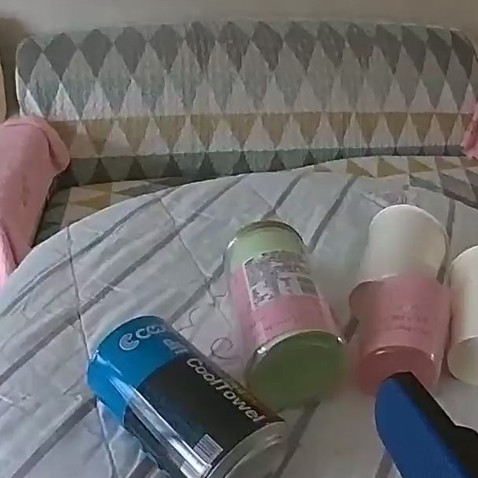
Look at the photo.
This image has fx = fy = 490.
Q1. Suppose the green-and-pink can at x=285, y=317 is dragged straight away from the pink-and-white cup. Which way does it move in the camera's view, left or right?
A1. left

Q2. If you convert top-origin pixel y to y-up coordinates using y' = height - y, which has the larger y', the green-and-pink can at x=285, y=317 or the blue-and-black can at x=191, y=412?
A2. the green-and-pink can

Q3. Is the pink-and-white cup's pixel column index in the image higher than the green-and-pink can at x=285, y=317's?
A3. yes

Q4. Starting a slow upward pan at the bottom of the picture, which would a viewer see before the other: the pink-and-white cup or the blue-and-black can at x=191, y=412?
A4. the blue-and-black can

